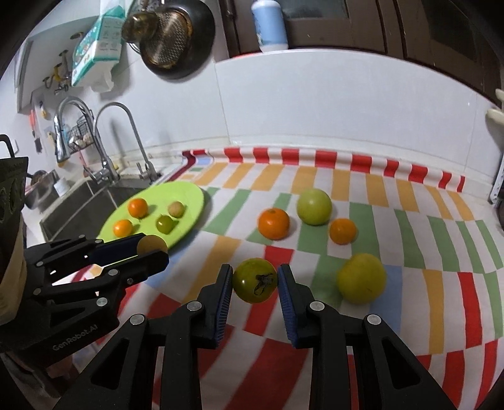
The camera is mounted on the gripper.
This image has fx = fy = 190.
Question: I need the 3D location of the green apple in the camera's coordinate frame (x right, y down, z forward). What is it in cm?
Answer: [7.6, -1.3, 24.0]

